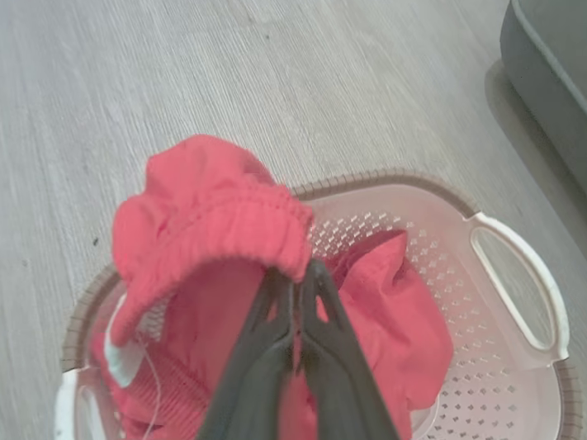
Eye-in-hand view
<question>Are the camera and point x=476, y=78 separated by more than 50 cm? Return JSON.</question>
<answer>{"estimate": true}</answer>
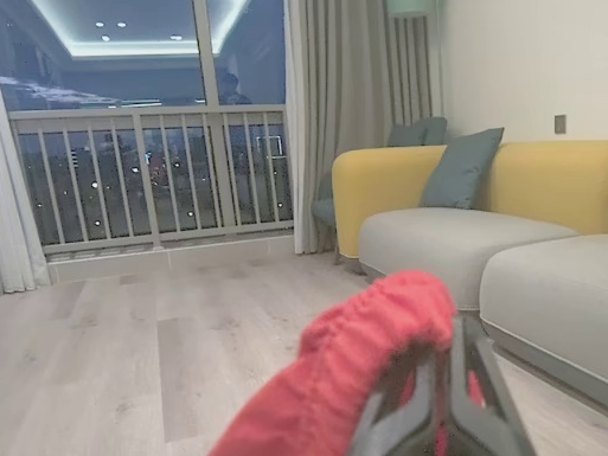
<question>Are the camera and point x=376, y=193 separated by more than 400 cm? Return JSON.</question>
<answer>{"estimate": false}</answer>
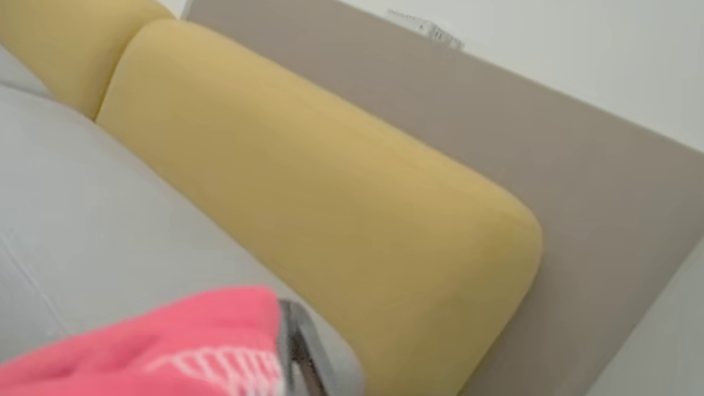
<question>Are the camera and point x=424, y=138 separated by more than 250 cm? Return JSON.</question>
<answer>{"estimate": false}</answer>
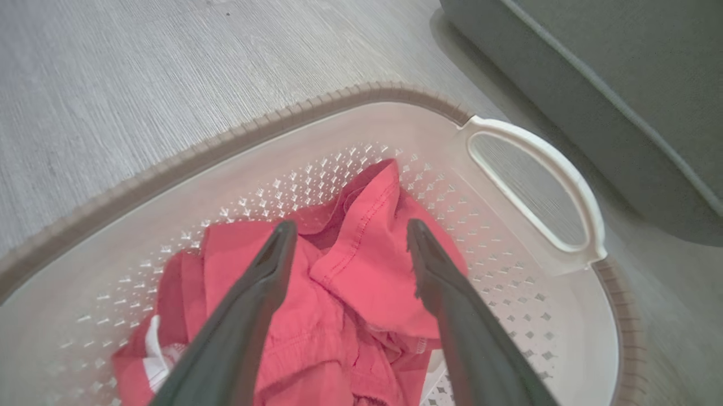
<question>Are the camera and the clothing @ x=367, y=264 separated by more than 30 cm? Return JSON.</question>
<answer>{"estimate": false}</answer>
